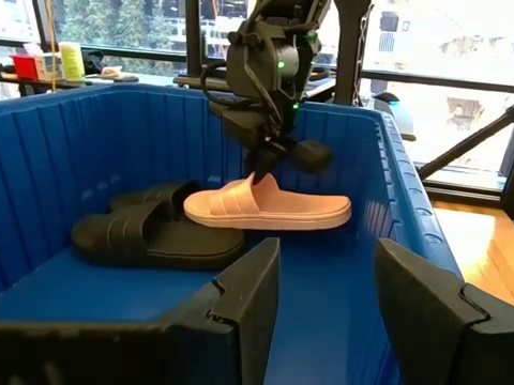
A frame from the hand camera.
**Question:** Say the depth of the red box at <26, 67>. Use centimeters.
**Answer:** 209.6

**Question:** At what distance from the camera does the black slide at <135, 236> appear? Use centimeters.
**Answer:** 43.9

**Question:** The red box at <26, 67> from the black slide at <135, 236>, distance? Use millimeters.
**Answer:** 2356

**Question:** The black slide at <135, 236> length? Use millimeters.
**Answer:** 235

